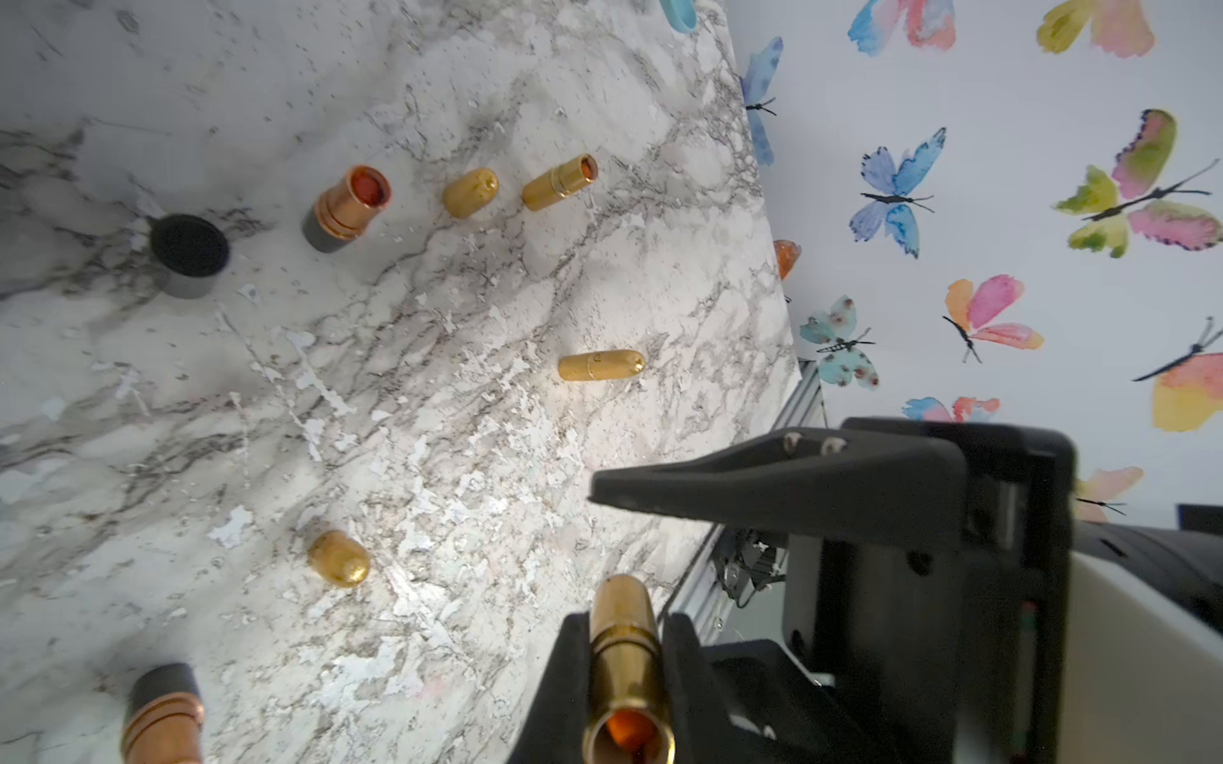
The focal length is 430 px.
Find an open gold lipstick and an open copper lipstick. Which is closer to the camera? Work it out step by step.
Open gold lipstick: pixel (560, 183), depth ≈ 27.0 cm
Open copper lipstick: pixel (347, 209), depth ≈ 17.0 cm
Depths: 17.0 < 27.0
Answer: open copper lipstick
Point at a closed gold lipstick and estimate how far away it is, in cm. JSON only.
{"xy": [599, 365], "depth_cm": 28.9}
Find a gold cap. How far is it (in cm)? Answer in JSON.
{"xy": [469, 191], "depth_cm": 24.1}
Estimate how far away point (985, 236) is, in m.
0.537
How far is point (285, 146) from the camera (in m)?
0.198
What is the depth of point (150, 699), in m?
0.152
